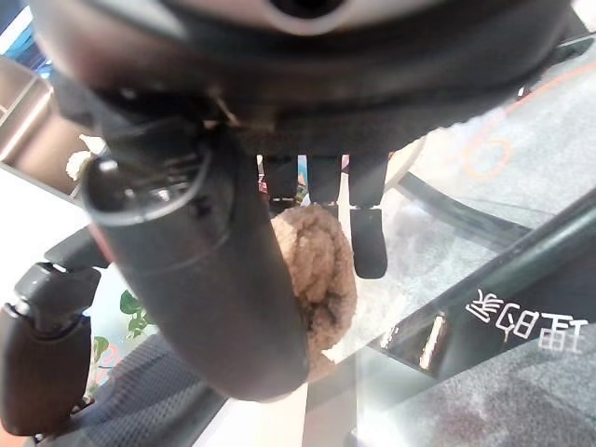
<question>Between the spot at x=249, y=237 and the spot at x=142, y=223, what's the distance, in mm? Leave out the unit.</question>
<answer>22</answer>
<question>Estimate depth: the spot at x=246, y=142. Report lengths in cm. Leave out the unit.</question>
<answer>6.3</answer>
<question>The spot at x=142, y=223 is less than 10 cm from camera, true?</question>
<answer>Yes</answer>
